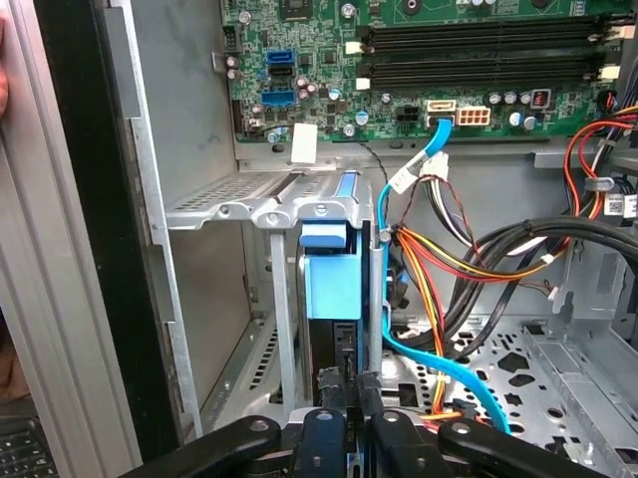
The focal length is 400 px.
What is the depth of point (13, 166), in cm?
32.7
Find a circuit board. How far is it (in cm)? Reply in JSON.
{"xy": [295, 65], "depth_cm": 26.0}
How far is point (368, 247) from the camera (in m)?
0.16
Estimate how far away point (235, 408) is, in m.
0.22
